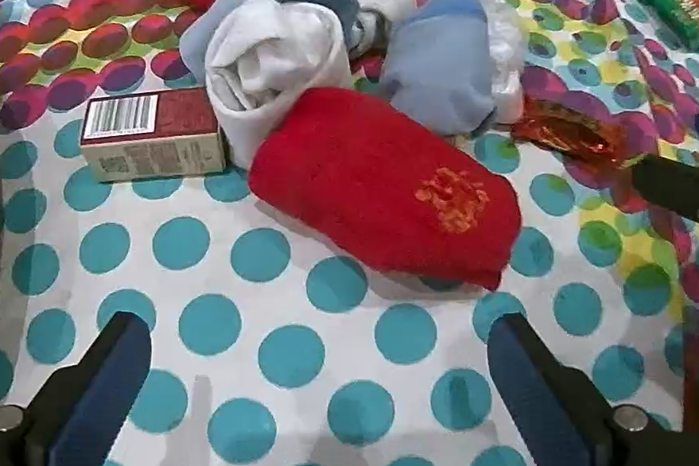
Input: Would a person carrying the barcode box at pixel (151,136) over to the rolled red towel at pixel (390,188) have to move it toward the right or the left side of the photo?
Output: right
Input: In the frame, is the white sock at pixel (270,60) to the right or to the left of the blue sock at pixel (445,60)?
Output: left
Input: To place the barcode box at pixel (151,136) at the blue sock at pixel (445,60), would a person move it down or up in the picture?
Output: up
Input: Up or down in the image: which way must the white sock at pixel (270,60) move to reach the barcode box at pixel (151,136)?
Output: down
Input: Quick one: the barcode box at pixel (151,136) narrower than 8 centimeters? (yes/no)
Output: Yes
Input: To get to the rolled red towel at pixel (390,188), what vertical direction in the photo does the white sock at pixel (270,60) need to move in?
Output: down
